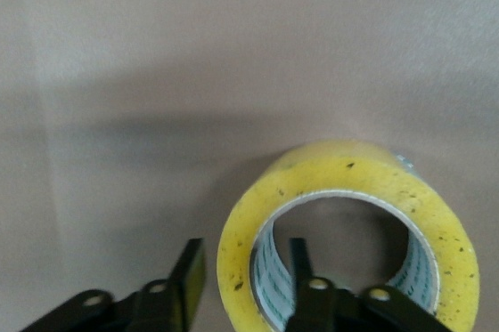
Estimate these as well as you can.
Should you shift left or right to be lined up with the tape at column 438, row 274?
right

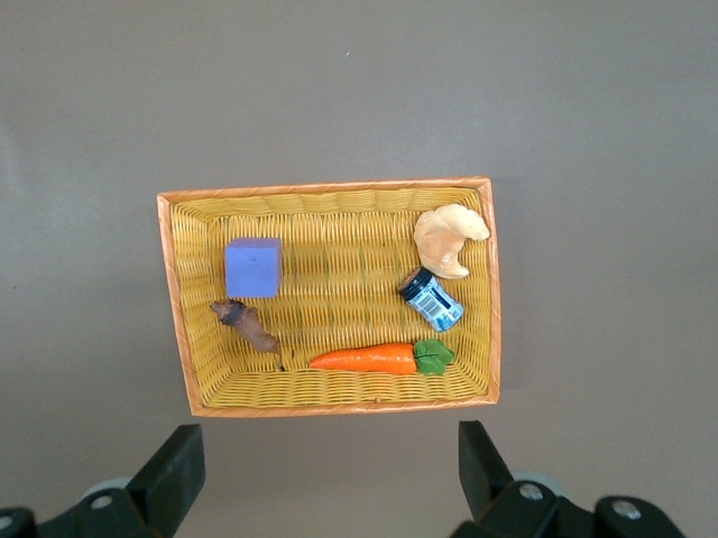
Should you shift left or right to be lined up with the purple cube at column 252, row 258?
left

